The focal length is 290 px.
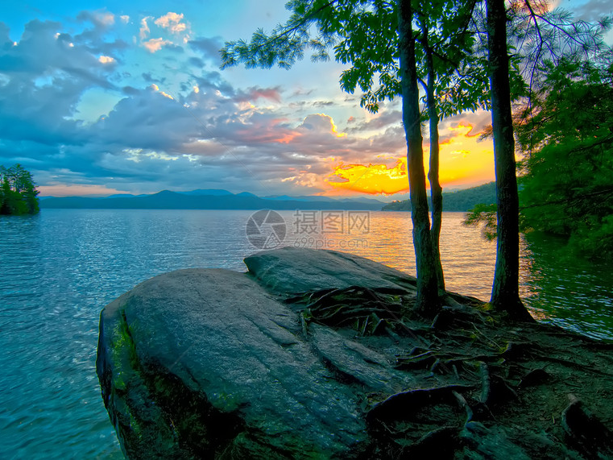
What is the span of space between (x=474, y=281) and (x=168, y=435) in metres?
18.6

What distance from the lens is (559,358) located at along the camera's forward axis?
5817 mm

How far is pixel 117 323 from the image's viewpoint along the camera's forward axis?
7472mm

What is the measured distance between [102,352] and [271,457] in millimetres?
5682

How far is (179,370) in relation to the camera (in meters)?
5.12

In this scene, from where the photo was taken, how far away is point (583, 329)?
1017cm

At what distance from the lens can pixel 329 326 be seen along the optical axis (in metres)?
7.22

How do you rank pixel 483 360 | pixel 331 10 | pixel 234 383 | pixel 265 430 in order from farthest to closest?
pixel 331 10, pixel 483 360, pixel 234 383, pixel 265 430

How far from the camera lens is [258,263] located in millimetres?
12039

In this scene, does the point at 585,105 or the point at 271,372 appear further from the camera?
the point at 585,105

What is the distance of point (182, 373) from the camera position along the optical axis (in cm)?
503

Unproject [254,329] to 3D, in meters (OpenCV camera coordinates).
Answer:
(-1.14, 2.20, 6.37)

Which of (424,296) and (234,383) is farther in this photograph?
(424,296)

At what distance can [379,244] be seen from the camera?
3901cm

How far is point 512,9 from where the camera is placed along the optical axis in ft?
28.6

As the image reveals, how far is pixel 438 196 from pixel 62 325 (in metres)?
15.1

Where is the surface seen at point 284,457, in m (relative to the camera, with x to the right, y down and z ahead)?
(-0.26, 2.73, 3.45)

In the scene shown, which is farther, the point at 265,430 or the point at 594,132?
the point at 594,132

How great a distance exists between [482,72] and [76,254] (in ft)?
112

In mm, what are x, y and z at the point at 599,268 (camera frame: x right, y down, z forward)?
(21306, 2831, 20633)

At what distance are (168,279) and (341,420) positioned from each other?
7524mm

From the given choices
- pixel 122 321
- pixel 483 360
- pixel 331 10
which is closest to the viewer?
pixel 483 360

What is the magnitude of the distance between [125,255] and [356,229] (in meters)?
49.9
